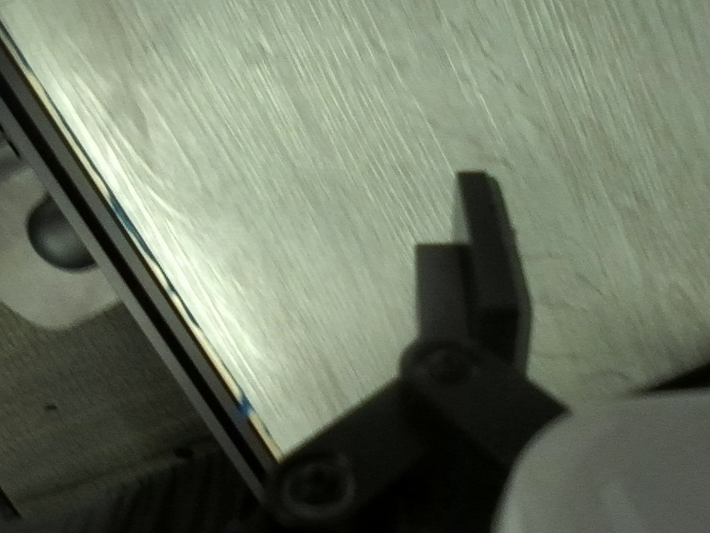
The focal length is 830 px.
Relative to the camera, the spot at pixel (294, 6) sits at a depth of 0.354 m.
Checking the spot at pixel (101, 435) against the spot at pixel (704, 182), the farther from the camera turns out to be the spot at pixel (101, 435).
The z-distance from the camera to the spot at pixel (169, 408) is 1.531 m.
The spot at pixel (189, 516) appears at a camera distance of 1.262 m.
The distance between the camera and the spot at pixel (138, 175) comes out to 0.385 m.
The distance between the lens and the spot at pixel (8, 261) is 0.669 m.
